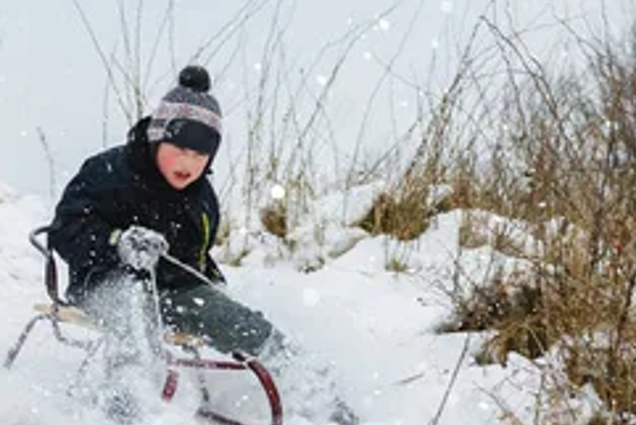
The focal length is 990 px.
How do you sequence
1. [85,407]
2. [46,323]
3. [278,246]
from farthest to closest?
[278,246] > [46,323] > [85,407]

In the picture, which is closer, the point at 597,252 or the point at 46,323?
the point at 597,252

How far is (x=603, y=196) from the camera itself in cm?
351

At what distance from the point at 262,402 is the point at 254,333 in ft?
0.87

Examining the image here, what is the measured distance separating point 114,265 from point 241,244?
202 cm

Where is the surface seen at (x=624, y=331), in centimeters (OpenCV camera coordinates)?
(102, 39, 323)

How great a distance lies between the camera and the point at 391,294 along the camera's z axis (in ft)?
15.9

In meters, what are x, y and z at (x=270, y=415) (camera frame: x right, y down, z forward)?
(-0.17, 0.74, 3.60)

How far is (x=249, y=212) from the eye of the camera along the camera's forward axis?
20.1ft

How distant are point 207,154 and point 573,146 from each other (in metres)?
1.43

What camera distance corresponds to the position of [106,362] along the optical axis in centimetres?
372

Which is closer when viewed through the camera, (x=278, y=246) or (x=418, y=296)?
(x=418, y=296)

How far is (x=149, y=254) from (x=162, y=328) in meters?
0.32

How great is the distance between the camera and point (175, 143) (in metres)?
3.79

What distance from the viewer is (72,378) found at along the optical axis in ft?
11.9

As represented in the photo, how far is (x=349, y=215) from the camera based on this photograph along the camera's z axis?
5.92 metres

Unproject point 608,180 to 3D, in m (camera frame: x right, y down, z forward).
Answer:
(1.08, -0.12, 3.61)

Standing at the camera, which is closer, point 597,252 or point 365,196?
point 597,252

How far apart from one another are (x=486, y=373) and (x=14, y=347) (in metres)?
1.71

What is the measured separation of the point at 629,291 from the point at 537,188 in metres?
0.96

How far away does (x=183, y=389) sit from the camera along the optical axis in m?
3.76

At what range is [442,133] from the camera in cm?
570

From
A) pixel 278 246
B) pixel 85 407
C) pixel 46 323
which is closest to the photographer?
pixel 85 407
